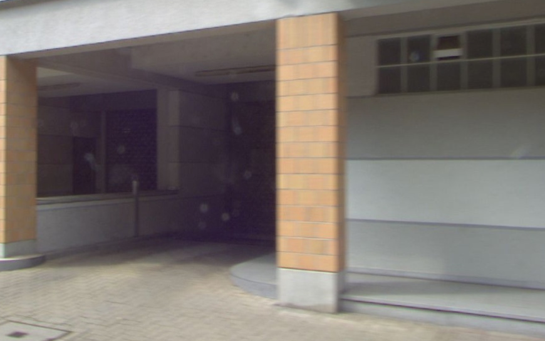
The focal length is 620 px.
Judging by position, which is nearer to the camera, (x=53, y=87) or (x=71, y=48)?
(x=71, y=48)

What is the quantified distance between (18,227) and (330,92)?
184 inches

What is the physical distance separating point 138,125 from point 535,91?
13380mm

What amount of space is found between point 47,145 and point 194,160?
4.50 m

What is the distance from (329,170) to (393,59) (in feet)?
6.07

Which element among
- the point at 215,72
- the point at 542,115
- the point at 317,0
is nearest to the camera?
the point at 317,0

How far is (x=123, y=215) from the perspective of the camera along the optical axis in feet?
33.8

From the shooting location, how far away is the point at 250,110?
15.0 m

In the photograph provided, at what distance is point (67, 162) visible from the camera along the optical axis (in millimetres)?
15381

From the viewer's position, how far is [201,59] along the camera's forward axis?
9.94 meters

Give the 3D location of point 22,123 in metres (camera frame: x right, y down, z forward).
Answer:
(-3.43, -0.62, 8.06)

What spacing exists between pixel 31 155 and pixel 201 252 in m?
2.93

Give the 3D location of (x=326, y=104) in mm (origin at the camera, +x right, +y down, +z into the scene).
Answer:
(497, -615, 6087)

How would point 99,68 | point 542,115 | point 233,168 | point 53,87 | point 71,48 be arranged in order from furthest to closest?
point 233,168 > point 53,87 > point 99,68 > point 71,48 > point 542,115

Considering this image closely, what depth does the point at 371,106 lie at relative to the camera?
7258mm

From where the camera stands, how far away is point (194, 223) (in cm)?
1253

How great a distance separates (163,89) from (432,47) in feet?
20.8

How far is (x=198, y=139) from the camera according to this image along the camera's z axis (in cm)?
1260

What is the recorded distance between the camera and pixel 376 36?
285 inches

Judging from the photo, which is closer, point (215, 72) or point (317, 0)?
point (317, 0)

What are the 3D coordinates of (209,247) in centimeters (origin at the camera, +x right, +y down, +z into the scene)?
(-105, 121, 1003)

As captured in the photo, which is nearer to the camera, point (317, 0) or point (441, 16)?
point (317, 0)

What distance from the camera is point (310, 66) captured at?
6128 mm
